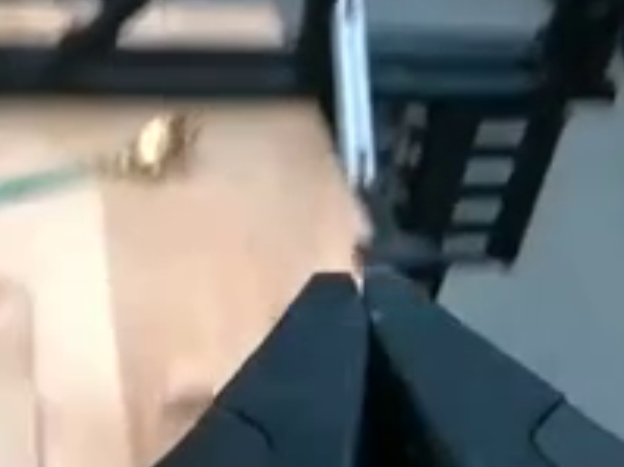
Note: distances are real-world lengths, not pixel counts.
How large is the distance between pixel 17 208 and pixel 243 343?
0.623 feet

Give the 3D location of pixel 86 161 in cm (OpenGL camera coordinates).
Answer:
(-16.6, 5.3, -73.6)

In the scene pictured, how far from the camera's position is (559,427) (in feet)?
0.237

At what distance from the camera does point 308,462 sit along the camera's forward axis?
0.219 feet

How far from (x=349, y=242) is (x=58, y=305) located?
205 millimetres

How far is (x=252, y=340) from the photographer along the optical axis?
2.034ft

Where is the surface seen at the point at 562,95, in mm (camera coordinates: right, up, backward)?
(222, 124, -904)

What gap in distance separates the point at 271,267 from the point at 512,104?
325 millimetres

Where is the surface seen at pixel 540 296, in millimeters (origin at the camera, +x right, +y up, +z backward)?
(442, -118, -2010)

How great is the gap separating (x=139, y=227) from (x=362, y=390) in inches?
24.40

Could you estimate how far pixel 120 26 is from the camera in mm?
778

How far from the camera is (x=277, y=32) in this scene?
3.016 feet

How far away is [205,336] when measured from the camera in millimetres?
616

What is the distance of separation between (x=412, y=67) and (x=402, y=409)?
2.721 feet

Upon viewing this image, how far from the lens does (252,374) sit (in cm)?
8.0

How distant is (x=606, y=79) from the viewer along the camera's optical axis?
3.008 feet

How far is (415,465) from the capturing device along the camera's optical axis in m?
0.080
